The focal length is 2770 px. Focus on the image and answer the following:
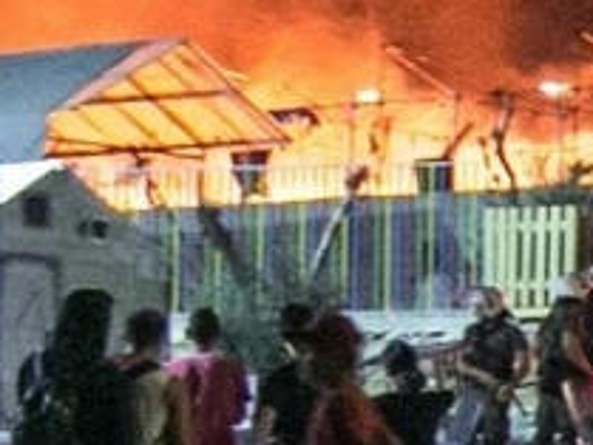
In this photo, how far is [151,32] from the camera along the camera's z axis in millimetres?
54148

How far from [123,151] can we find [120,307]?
24.5 feet

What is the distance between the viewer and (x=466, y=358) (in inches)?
735

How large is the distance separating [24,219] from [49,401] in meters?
8.88

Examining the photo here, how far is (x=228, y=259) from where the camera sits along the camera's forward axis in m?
27.9

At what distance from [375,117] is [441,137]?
165cm

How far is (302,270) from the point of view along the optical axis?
29793 mm

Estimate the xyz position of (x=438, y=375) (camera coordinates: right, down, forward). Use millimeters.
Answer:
(1235, 1336, 24134)

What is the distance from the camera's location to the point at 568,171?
34.9m

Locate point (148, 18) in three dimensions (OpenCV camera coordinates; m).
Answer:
(-2.86, -3.97, 54.25)

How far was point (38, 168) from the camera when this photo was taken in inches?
822

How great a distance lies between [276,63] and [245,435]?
31629mm

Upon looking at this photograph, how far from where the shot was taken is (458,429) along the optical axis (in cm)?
1919

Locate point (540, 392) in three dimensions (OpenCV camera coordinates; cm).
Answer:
(167, 117, 1894)

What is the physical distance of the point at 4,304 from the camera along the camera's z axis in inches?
772

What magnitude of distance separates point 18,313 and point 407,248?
33.5 ft

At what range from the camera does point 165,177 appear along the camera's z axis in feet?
103

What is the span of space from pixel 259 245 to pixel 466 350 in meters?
11.8
